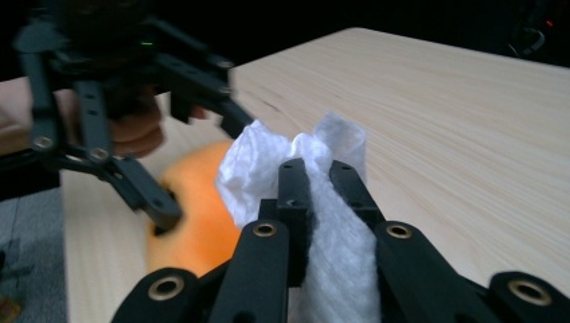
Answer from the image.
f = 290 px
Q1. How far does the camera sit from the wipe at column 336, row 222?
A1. 7.3 centimeters

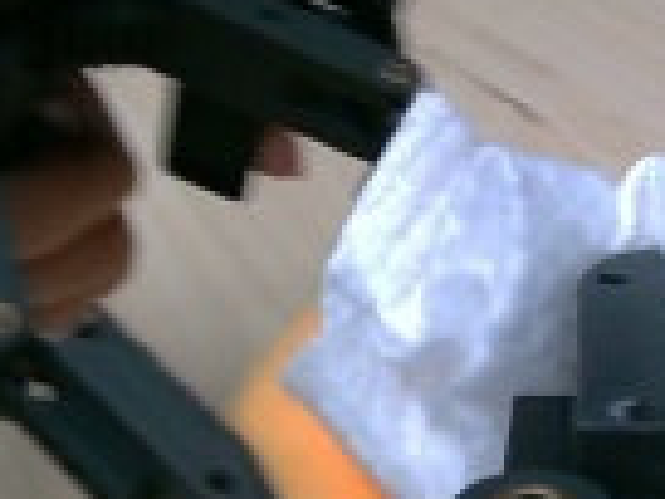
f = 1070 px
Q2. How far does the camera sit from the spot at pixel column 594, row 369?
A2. 7.7 centimeters

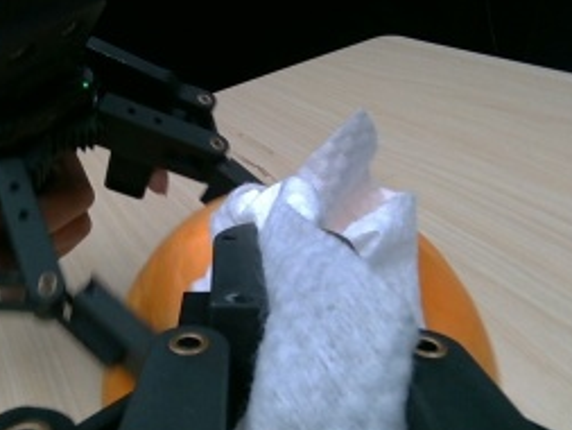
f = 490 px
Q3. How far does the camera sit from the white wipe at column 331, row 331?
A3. 7.0 centimeters

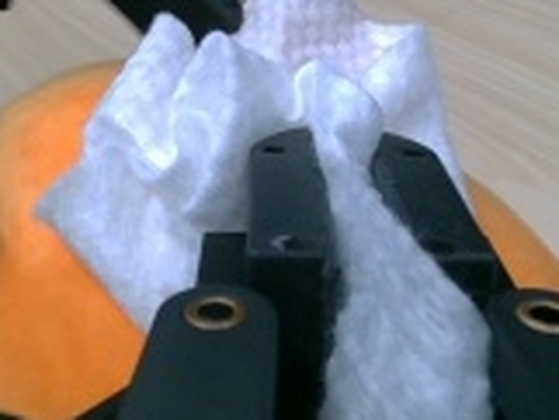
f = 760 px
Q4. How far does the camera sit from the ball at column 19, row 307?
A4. 9.8 centimeters

